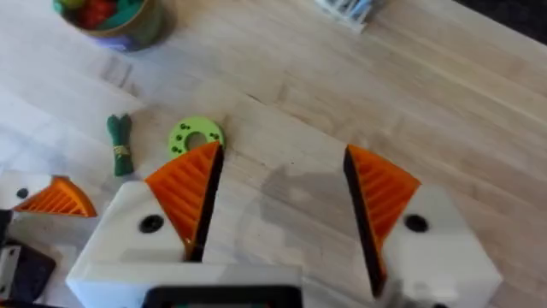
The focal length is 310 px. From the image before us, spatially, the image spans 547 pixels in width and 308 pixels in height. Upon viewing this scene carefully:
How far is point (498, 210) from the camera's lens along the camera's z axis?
20.37 inches

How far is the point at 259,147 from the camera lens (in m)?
0.53

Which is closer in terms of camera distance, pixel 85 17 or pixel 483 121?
pixel 85 17

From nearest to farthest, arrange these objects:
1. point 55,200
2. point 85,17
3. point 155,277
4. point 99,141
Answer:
point 155,277, point 55,200, point 85,17, point 99,141

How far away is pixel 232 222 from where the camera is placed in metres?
0.51

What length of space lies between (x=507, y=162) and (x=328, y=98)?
31.8 cm

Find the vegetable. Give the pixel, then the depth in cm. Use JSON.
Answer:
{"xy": [120, 141], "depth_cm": 50.7}

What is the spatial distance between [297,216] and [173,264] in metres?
0.40

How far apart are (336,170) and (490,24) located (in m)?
0.38

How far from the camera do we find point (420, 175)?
0.52 m

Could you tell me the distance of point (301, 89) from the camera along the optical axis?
537 mm

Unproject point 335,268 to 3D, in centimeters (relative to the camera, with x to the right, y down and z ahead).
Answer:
(9.4, 19.2, 50.6)

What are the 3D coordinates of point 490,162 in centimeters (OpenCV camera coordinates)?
(35.8, 2.3, 52.6)

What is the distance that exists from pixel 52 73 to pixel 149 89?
0.553 feet

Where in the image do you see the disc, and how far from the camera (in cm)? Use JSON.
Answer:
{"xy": [195, 135], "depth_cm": 52.2}

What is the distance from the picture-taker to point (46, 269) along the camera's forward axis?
49.4 centimetres

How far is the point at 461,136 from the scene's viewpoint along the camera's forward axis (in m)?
0.53

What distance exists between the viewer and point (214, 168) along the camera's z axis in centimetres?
18.5

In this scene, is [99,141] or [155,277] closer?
[155,277]
